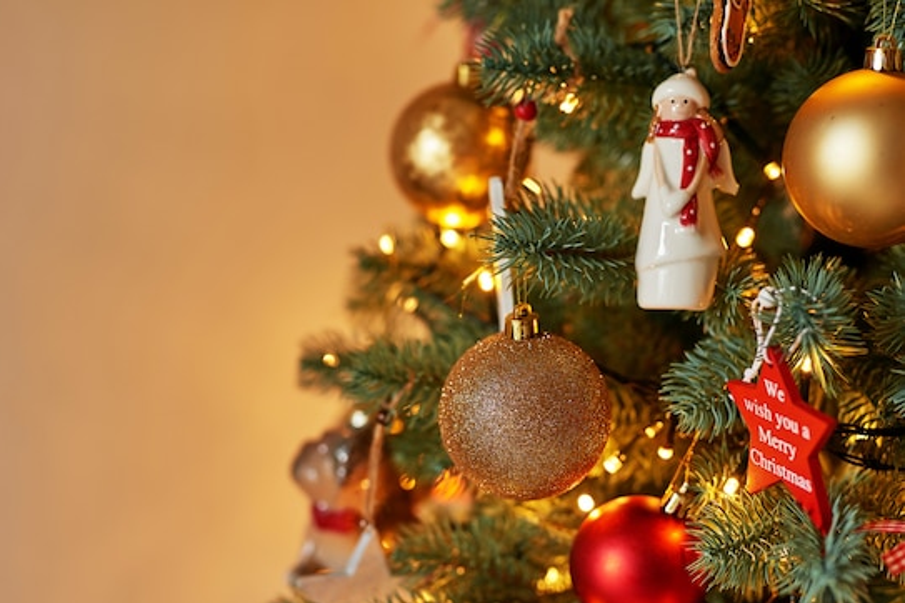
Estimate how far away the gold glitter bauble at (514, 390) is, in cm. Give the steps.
Edge pixels: (585, 352), (462, 476)
Real size ~ 8.9 cm
Size in pixels = sqrt((585 - 462)**2 + (476 - 352)**2) = 175 px
Focal length ~ 1080 px
Depth = focal length * real size / size in pixels = 1080 * 8.9 / 175 = 54.9 cm
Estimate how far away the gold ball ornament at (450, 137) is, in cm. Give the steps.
Edge pixels: (461, 65), (460, 231)
Real size ~ 12.1 cm
Size in pixels = sqrt((461 - 460)**2 + (231 - 65)**2) = 166 px
Depth = focal length * real size / size in pixels = 1080 * 12.1 / 166 = 78.7 cm
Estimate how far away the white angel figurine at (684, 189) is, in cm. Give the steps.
Edge pixels: (694, 71), (644, 309)
Real size ~ 11.9 cm
Size in pixels = sqrt((694 - 644)**2 + (309 - 71)**2) = 243 px
Depth = focal length * real size / size in pixels = 1080 * 11.9 / 243 = 52.9 cm
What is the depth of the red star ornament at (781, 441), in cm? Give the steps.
Edge pixels: (779, 349), (814, 525)
Real size ~ 8.0 cm
Size in pixels = sqrt((814 - 779)**2 + (525 - 349)**2) = 179 px
Depth = focal length * real size / size in pixels = 1080 * 8.0 / 179 = 48.3 cm
